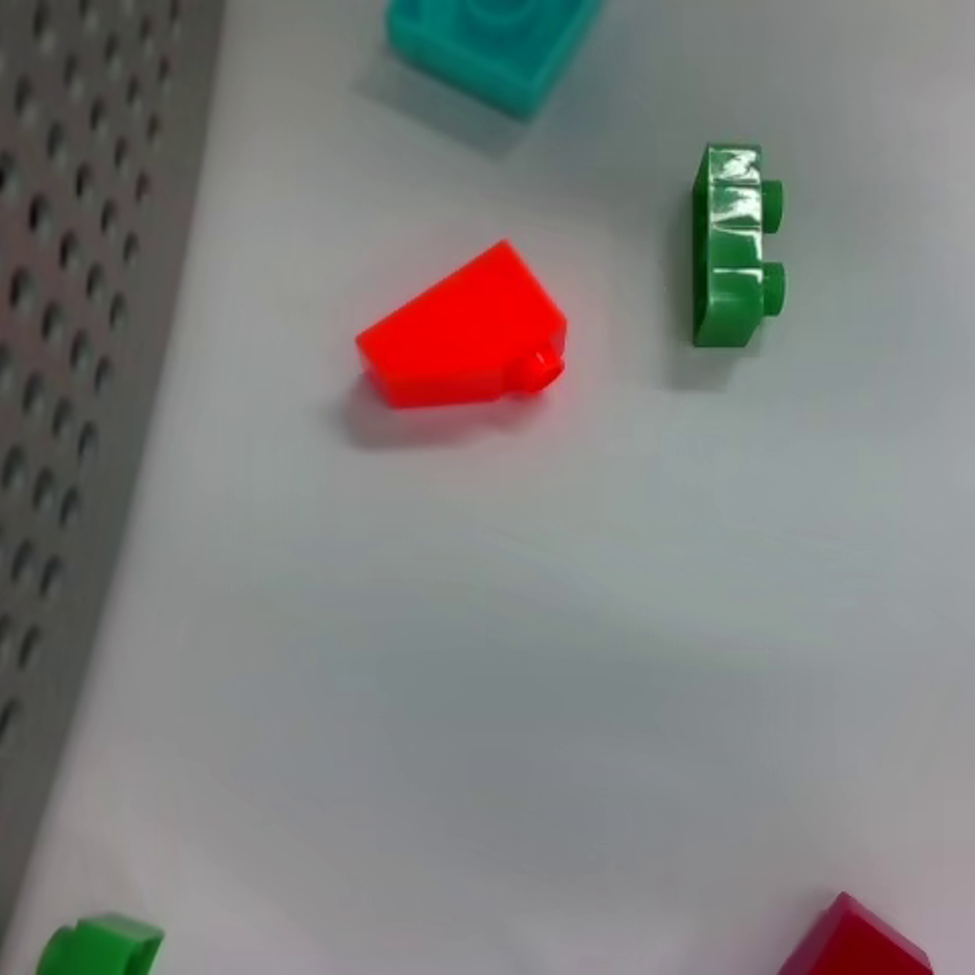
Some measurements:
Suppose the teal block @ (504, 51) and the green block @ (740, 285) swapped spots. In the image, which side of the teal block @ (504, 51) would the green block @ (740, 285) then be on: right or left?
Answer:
Left.
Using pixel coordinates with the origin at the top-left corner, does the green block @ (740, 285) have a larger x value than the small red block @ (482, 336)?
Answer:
Yes.
